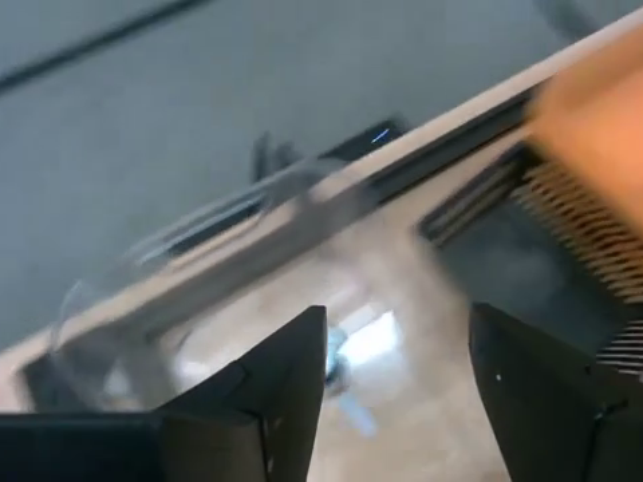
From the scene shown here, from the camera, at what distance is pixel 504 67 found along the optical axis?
4.580ft

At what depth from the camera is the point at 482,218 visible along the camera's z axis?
322mm

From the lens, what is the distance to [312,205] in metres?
0.311

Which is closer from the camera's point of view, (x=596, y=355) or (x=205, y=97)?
(x=596, y=355)

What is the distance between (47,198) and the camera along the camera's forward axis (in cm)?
137.0

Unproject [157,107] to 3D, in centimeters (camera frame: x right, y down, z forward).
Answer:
(-52.7, -43.1, 145.9)

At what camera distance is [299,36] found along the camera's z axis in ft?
4.995

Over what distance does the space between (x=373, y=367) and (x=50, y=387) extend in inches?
8.07

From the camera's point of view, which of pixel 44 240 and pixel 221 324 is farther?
pixel 44 240

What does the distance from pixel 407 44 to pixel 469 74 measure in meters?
0.238

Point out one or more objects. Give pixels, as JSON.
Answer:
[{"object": "clear container", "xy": [200, 255]}]

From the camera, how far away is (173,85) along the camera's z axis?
4.889 ft

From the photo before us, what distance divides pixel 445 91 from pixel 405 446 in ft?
4.321

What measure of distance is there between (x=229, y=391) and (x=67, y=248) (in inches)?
56.03

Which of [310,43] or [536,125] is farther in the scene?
[310,43]

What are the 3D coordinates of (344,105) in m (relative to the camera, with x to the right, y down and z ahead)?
(0.078, -0.437, 1.398)

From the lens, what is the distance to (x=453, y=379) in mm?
283

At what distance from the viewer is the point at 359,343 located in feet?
0.981
